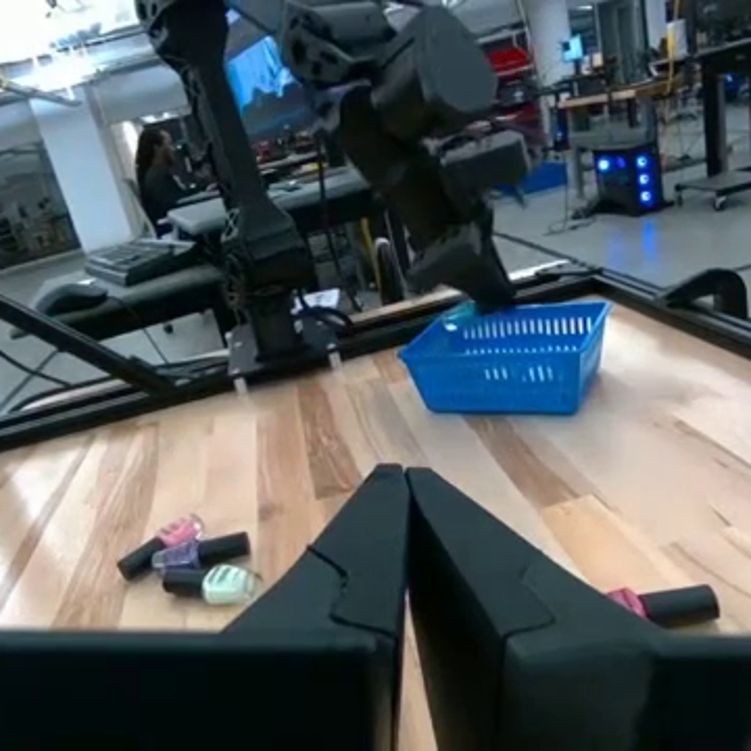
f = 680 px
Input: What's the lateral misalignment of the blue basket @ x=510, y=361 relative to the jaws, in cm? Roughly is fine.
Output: 12 to the right
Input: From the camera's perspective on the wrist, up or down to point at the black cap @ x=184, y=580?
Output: down
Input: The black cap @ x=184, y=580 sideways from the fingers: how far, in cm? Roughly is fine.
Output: 11 to the left
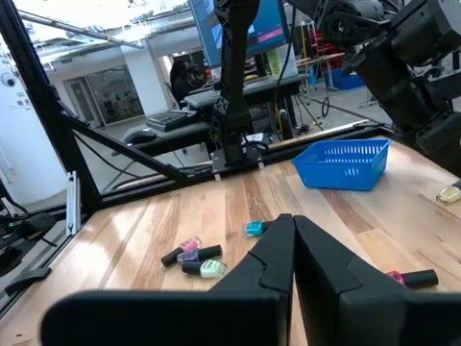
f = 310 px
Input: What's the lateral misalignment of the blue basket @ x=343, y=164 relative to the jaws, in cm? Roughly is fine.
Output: 12 to the right
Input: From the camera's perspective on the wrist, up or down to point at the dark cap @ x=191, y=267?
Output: down
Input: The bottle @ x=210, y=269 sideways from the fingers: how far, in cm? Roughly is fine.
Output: 8 to the left
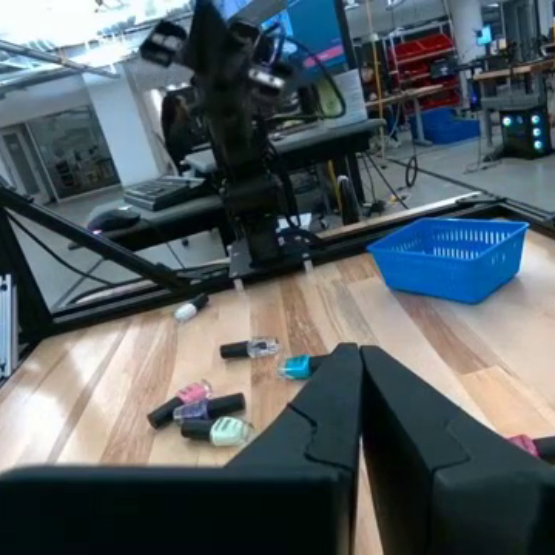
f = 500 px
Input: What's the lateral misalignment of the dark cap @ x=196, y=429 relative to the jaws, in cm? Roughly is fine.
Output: 11 to the left
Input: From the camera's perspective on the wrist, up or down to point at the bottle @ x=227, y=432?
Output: down
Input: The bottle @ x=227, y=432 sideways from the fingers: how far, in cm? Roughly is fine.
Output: 8 to the left
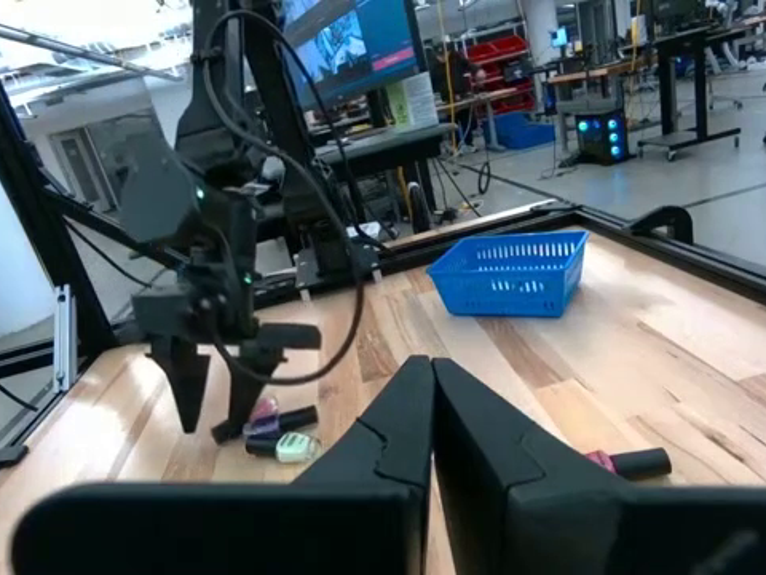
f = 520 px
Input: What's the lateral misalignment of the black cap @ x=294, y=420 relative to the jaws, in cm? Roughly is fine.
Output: 9 to the left
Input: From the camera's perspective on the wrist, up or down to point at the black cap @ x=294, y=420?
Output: down
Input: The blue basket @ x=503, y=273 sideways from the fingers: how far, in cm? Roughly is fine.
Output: 11 to the right
